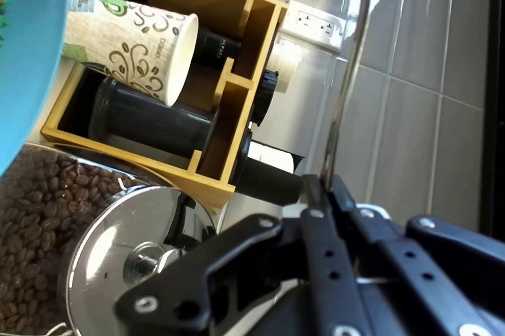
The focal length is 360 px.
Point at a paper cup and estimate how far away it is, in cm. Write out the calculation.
Location: (129, 39)
Opposite edges: (119, 81), (136, 3)
Size in the image = sqrt((136 - 119)**2 + (81 - 3)**2) = 80 px
Actual size ~ 6.9 cm
Distance = focal length * actual size / size in the image = 360 * 6.9 / 80 = 31.1 cm
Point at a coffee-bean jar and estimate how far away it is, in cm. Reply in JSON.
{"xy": [78, 226], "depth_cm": 25.3}
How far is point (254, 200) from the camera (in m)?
0.516
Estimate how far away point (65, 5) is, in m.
0.196
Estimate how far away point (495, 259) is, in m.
0.101
